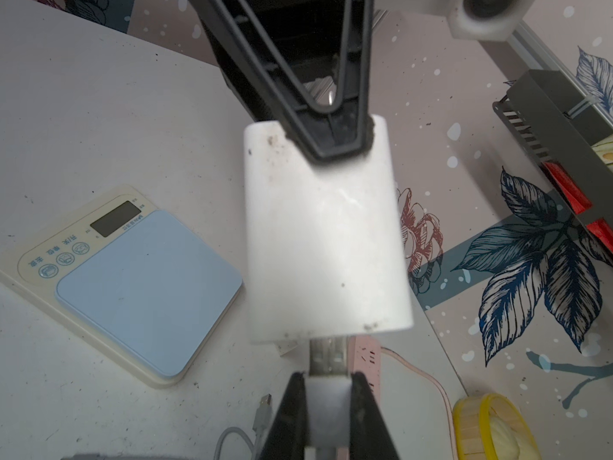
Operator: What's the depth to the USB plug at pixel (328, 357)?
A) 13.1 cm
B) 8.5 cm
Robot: B
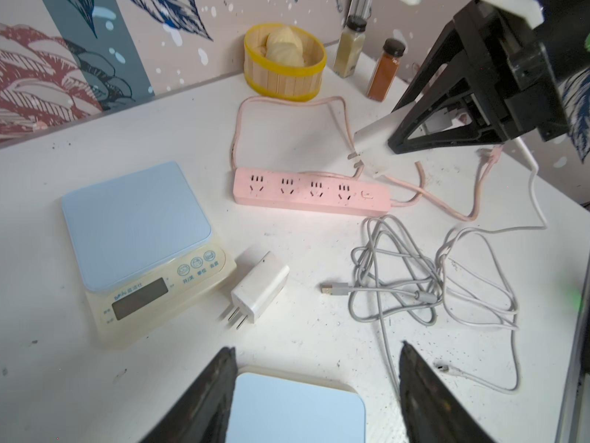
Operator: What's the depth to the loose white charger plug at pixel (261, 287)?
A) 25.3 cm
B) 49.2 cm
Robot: A
